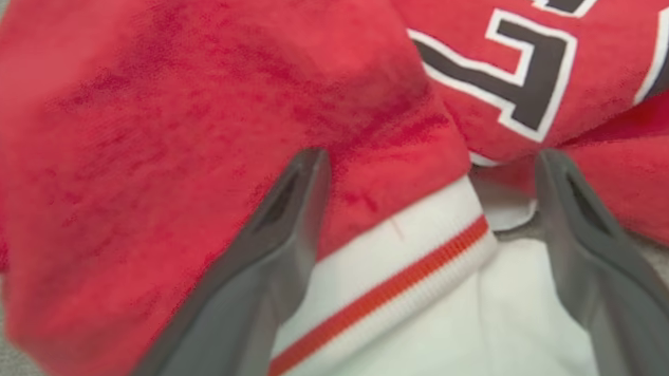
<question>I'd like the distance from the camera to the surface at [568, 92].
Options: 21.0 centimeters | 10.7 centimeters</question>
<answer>10.7 centimeters</answer>
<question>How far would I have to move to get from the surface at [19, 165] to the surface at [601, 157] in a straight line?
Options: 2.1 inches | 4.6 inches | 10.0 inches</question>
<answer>4.6 inches</answer>
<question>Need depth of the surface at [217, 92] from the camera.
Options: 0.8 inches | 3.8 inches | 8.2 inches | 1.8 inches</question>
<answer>3.8 inches</answer>
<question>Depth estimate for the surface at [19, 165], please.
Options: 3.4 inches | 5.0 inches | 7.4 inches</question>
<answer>3.4 inches</answer>
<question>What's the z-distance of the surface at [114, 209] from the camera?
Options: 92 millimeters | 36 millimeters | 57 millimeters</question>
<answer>92 millimeters</answer>
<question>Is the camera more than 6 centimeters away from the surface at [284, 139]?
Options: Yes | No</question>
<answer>Yes</answer>
